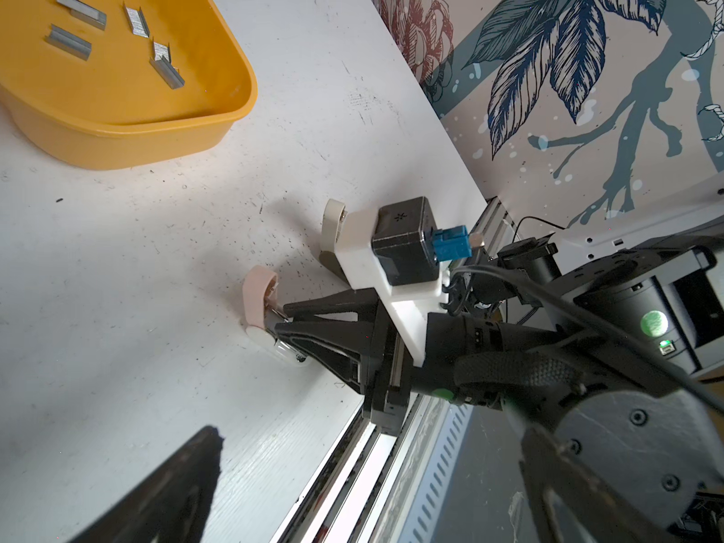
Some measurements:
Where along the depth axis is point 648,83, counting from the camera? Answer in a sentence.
Looking through the camera, point 648,83 is about 0.486 metres away.
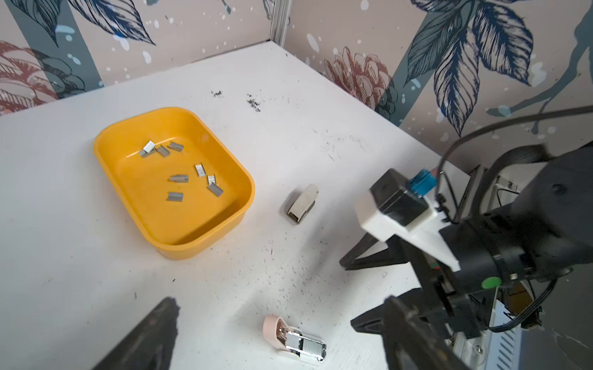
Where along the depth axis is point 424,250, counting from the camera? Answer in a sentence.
Looking through the camera, point 424,250 is about 0.224 metres away.
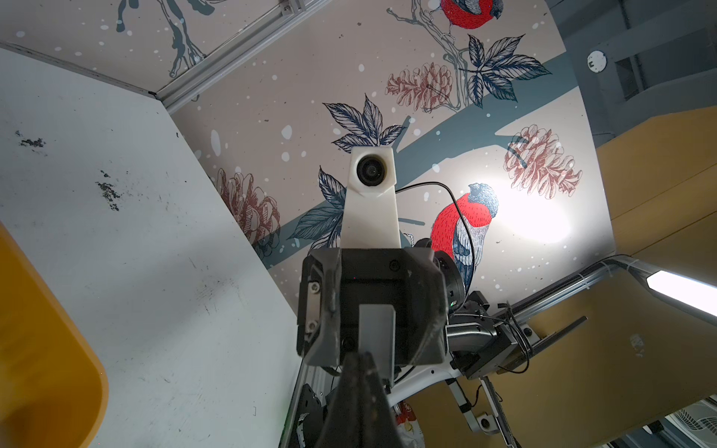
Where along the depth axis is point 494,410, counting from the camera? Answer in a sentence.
Looking through the camera, point 494,410 is about 0.648 metres away.
